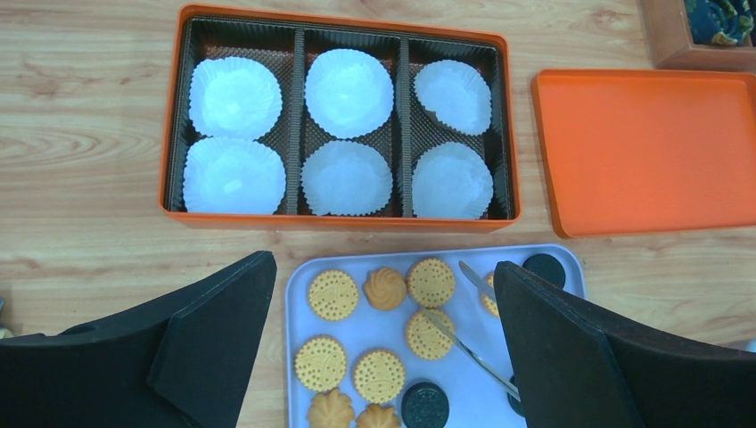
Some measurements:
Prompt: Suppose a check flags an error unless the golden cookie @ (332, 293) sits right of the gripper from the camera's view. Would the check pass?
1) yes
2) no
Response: 2) no

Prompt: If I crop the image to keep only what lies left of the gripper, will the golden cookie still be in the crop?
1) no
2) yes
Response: 2) yes

